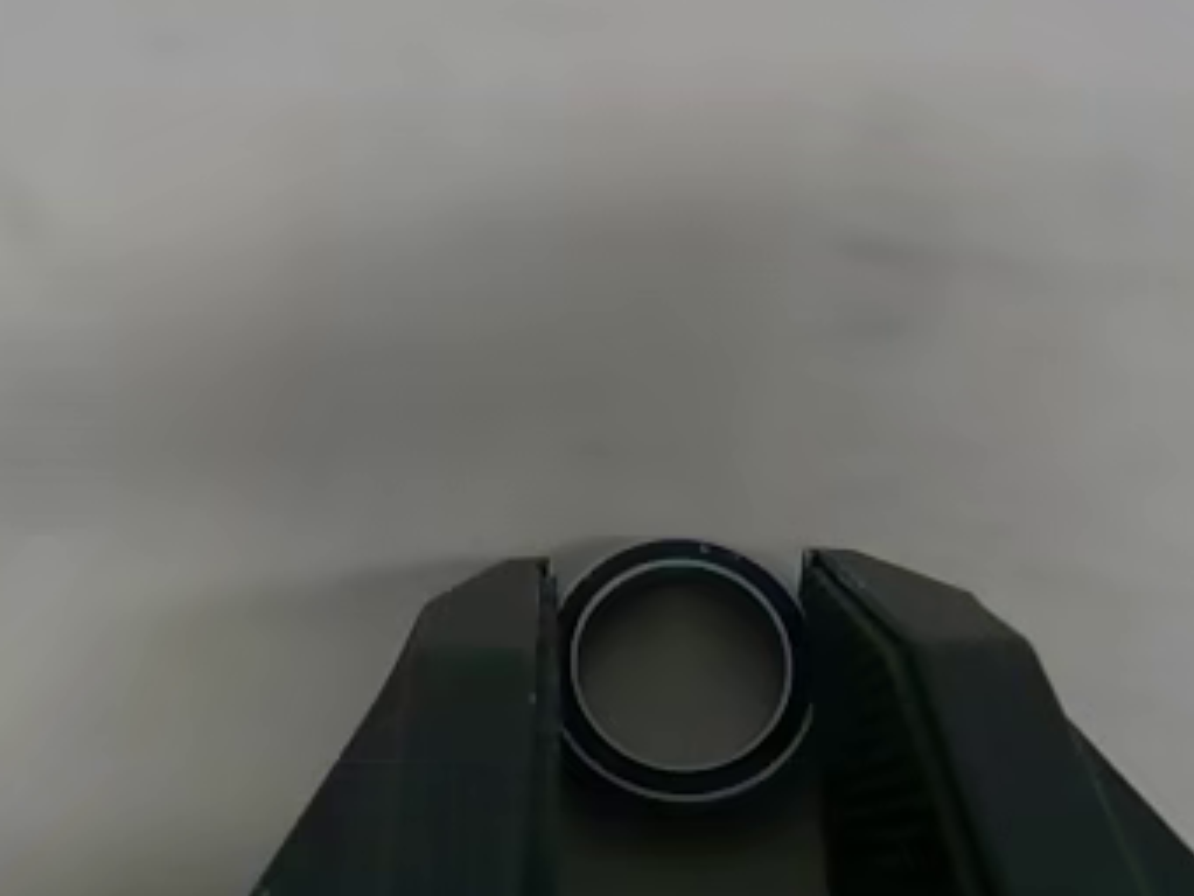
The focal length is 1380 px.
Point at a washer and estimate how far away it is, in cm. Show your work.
Position in the image: (670, 558)
Opposite edges: (686, 540), (686, 806)
Span in pixels = 806 − 540 = 266 px
Real span ≈ 2.0 cm
Distance from the camera = focal length × real span / span in pixels = 1380 × 2.0 / 266 = 10.4 cm
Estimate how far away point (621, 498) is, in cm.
10.8
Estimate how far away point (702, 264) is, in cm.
12.0
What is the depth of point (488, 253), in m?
0.120
